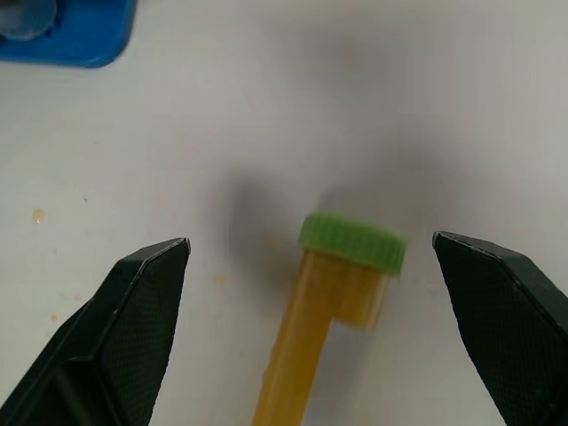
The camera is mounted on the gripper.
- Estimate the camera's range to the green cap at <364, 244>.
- 10.8 centimeters
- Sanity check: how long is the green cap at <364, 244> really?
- 3.3 centimeters
